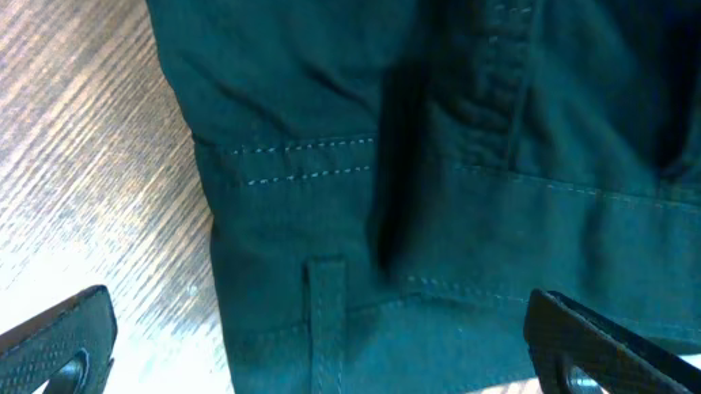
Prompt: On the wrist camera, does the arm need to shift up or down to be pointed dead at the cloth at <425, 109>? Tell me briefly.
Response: The answer is up.

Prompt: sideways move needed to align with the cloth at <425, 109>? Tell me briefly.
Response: Estimate: 26 mm right.

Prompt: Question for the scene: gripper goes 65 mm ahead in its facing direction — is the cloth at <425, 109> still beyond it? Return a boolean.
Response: false

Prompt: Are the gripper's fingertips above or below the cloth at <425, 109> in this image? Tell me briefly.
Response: In the image, the gripper's fingertips are below the cloth at <425, 109>.

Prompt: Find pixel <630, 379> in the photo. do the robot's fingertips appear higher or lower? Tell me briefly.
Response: The robot's fingertips are higher in the photo.

